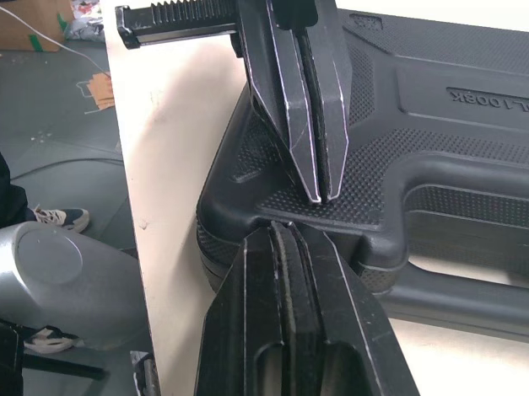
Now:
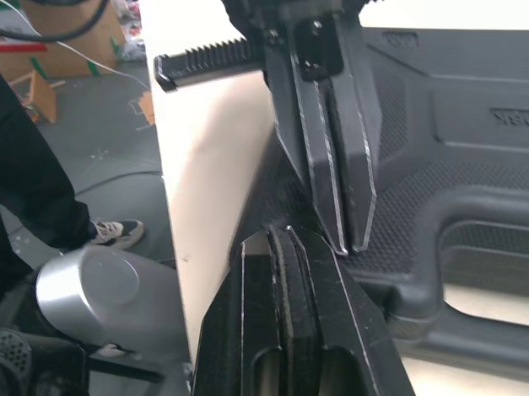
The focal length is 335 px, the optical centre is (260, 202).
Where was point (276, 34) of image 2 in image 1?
out of view
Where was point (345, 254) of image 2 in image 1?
[319, 202]
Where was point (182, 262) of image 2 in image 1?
[140, 230]
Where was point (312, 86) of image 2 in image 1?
[288, 34]
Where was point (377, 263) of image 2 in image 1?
[348, 214]
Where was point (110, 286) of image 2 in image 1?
[52, 267]
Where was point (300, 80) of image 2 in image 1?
[276, 27]
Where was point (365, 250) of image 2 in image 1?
[337, 200]
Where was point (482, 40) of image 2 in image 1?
[439, 29]
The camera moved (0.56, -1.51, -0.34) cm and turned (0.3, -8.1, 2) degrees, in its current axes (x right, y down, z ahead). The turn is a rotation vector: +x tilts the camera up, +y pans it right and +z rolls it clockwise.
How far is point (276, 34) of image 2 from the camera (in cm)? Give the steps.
Match in image 1: out of view, so can't triangulate
Depth by eye: about 11.0 cm
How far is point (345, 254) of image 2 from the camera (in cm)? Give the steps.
Match in image 1: (319, 202)
Lens distortion: small
With the camera's turn undone = (319, 202) rotated by (-0.3, 8.1, -2) degrees = (369, 201)
Parallax in y = 201 - 254 = -53 px
Pixels from centre = 201 - 202 = -1 px
Depth = (focal length * move down - pixels from centre * move ahead) / parallax = (335 * (-1.51) - (-1) * (-0.34)) / (-53) = (-505.85 - 0.34) / (-53) = -506.19 / (-53) = 9.6 cm
